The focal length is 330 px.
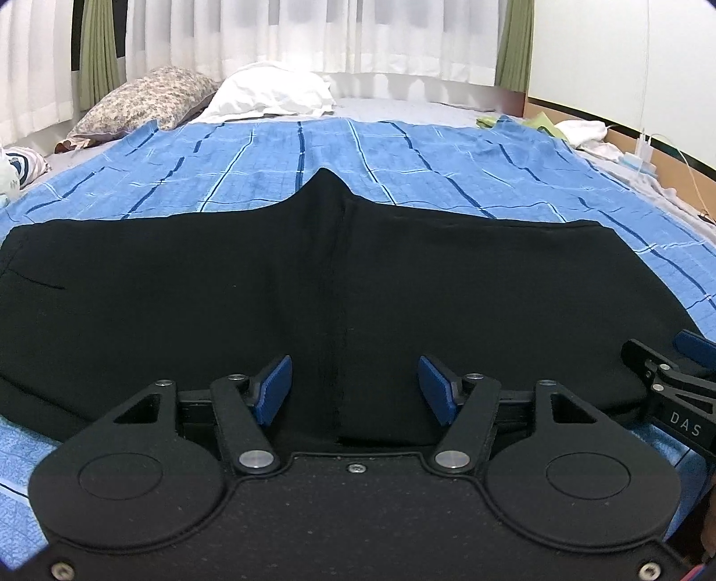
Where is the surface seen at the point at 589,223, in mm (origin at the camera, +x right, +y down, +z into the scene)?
(260, -65, 305)

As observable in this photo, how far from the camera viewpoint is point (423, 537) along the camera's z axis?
3.9cm

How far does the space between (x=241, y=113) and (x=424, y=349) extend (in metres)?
1.01

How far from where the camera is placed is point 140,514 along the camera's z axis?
3.7 centimetres

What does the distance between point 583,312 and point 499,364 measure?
0.320 feet

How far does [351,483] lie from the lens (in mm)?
53

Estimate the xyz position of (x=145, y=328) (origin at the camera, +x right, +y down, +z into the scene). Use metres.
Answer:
(-0.124, 0.028, 0.167)

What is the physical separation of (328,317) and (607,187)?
2.051ft

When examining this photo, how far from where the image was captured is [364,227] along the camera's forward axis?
0.26 meters

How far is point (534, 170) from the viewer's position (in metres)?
0.53

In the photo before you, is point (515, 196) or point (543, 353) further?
point (515, 196)

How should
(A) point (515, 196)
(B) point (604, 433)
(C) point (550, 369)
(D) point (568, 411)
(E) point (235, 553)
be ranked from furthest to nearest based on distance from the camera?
(A) point (515, 196), (C) point (550, 369), (D) point (568, 411), (B) point (604, 433), (E) point (235, 553)

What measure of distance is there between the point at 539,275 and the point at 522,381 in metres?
0.12

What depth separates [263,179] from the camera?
395 mm

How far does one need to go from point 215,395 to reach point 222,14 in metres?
1.78

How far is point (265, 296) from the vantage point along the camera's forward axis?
0.20 metres

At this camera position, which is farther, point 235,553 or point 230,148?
point 230,148

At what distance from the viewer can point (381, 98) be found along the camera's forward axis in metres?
1.54

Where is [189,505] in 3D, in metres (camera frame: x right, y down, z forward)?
(-0.029, 0.039, 0.042)

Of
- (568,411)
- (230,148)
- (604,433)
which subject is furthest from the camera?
(230,148)

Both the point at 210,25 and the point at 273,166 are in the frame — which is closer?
the point at 273,166

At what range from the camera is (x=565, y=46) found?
962 millimetres

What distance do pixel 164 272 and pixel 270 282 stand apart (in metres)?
0.08
